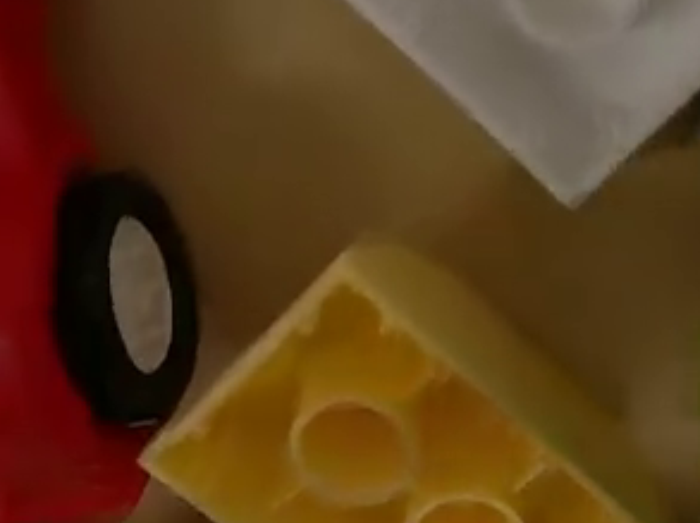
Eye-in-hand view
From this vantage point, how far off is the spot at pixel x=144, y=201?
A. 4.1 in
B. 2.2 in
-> A.
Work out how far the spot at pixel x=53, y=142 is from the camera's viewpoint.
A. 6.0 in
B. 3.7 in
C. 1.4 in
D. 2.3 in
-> B.
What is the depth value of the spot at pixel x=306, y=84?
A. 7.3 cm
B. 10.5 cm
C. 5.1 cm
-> B.
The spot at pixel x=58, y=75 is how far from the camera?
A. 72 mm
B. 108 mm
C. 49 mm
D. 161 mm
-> B.
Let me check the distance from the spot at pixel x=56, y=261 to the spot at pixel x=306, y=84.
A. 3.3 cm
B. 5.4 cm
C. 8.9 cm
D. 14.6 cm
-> A.
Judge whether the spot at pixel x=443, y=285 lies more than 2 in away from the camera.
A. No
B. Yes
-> B.
